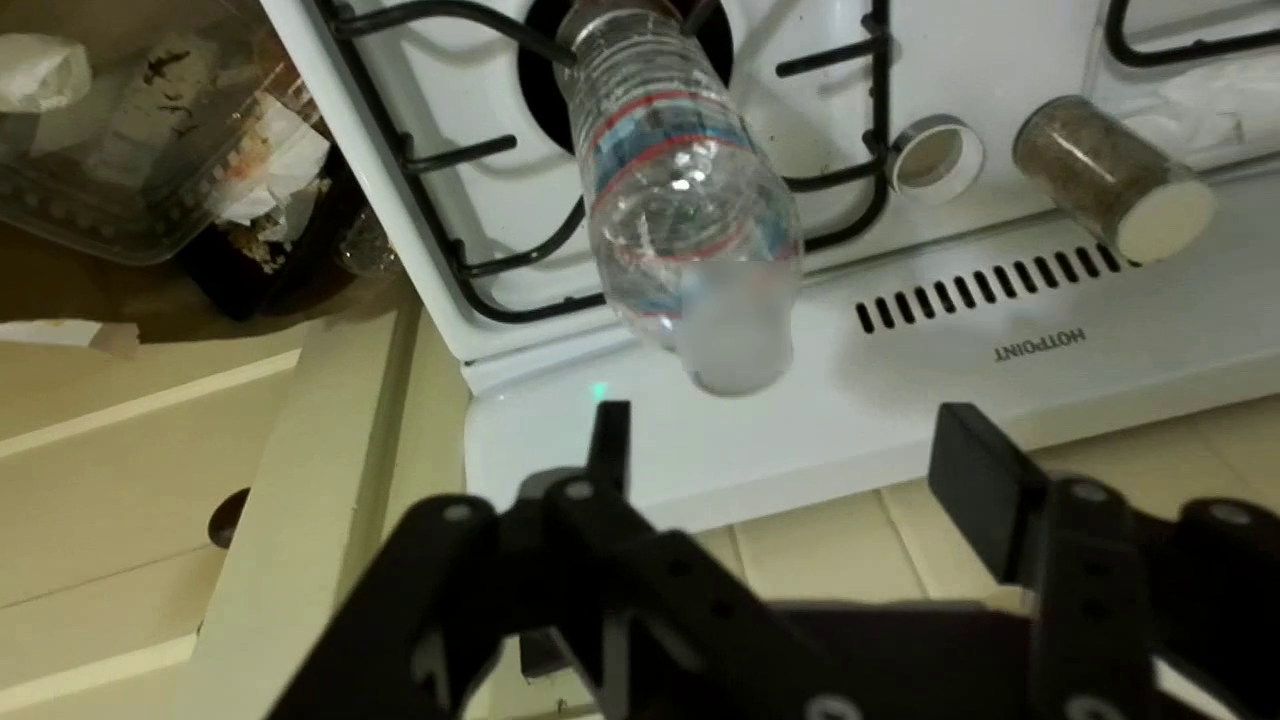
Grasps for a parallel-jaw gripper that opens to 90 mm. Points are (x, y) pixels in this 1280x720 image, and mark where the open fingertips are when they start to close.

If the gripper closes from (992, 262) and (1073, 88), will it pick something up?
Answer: No

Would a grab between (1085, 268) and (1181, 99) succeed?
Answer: Yes

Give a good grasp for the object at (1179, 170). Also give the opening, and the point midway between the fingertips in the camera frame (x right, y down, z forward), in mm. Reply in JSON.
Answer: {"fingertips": [[1063, 242], [1183, 130]], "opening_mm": 63, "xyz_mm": [214, -78, 331]}

